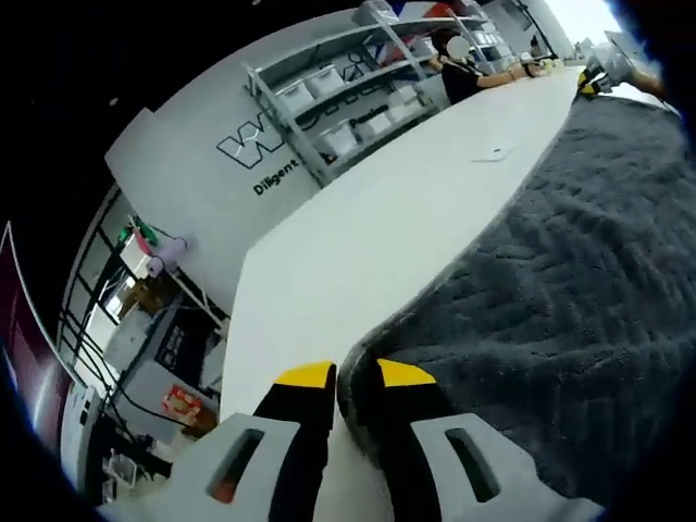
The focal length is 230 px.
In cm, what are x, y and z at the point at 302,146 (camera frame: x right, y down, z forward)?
(-50.7, -118.0, 214.6)

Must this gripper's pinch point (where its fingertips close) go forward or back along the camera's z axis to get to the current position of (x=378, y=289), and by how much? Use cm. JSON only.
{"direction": "forward", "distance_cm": 7.5}

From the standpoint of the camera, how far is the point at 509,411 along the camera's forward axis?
0.065 m

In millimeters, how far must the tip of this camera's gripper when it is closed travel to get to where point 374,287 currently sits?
87

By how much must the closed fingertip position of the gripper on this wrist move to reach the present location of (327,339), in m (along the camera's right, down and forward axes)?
(-0.018, 0.017, 0.062)

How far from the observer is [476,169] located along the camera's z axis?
258mm

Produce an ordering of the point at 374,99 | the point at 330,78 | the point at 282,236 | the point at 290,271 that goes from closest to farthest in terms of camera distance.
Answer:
the point at 290,271 → the point at 282,236 → the point at 330,78 → the point at 374,99

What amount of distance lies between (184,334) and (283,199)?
165.2cm

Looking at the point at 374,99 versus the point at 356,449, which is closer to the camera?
the point at 356,449

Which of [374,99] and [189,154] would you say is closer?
[189,154]

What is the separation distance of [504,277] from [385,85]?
10.138 feet

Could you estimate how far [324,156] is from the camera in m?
1.983

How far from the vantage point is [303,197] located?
2354 mm

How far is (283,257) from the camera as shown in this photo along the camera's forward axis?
1.431ft

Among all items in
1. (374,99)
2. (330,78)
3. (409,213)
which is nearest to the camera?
(409,213)

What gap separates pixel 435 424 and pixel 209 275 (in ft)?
8.173

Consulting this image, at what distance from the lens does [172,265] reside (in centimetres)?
152.2

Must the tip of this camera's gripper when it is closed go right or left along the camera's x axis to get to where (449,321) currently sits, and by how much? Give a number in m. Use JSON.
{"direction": "right", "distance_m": 0.063}

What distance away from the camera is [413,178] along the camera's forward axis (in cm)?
35.4

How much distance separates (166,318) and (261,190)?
60.80 inches

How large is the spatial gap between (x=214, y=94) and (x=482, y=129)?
8.572 ft

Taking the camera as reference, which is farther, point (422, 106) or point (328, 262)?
point (422, 106)

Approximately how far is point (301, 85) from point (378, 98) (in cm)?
122.6

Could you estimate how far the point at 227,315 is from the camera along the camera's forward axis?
2.229m

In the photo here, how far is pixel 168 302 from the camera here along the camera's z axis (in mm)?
1691

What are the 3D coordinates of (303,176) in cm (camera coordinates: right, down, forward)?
(-50.6, -88.3, 229.3)

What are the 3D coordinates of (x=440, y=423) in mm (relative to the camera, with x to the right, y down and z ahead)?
(31, 56, 60)
